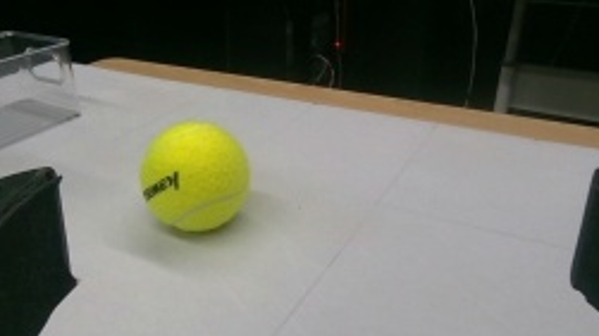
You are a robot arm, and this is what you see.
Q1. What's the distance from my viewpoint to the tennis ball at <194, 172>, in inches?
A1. about 11.2 inches

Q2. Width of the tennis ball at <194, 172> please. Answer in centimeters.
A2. about 6.1 centimeters

